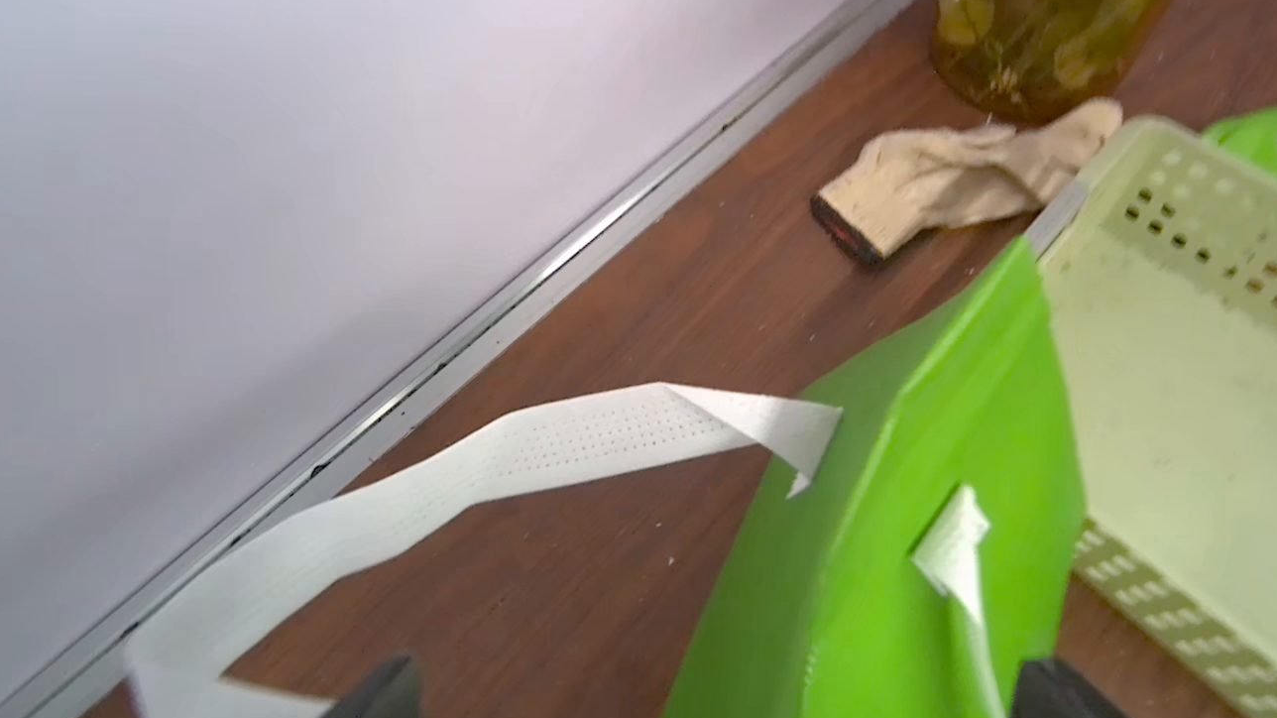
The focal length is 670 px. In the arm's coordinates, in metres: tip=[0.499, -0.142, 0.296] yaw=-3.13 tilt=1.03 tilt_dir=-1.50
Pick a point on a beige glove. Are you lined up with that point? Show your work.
Beige glove: at (924, 177)
Going straight down, the gripper lands at: (767, 717)
Gap right in the picture ~ 0.119 m
Gap up in the picture ~ 0.291 m
Picture right, in the arm's axes = (cos(yaw), sin(yaw)) = (cos(-3.13), sin(-3.13)) = (-1.000, -0.012)
Picture up, in the arm's axes = (-sin(yaw), cos(yaw)) = (0.012, -1.000)
Move = gap right * picture right + gap up * picture up = 0.119 * (-1.000, -0.012) + 0.291 * (0.012, -1.000) = (-0.116, -0.292) m
Target = tip + move = (0.499, -0.142) + (-0.116, -0.292) = (0.383, -0.434) m
Length of the move = sqrt((-0.116)**2 + (-0.292)**2) = 0.314 m
Lined up (within 0.02 m)? 0.314 >= 0.02, so no
